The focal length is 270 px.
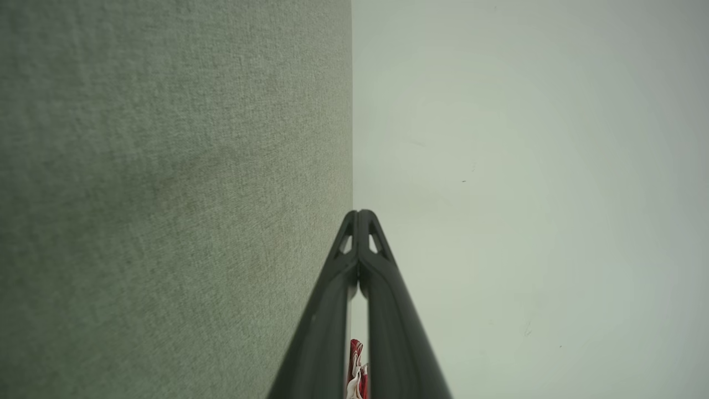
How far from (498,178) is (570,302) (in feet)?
0.881

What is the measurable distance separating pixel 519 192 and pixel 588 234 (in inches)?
5.13

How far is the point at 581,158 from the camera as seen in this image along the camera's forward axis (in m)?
0.398

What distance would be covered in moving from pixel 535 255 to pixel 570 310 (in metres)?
0.130

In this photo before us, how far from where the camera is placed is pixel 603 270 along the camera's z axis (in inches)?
17.17

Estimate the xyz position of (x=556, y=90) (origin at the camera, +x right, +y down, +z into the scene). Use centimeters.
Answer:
(30.4, -15.4, 38.6)

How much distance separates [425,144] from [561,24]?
9.99 inches

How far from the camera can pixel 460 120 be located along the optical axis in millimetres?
423

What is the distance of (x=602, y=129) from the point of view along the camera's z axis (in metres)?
0.380

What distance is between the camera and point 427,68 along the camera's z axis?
0.410 meters

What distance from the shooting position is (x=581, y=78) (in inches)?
14.64

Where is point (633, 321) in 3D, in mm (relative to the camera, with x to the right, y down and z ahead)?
(530, 241, 469)

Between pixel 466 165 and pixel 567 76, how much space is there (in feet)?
0.623

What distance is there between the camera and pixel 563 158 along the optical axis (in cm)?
40.7

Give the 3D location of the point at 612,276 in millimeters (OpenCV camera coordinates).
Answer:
(447, 142, 437)

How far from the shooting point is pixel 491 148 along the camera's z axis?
43.2 centimetres

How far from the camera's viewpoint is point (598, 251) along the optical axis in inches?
16.87

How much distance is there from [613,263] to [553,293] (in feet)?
0.351
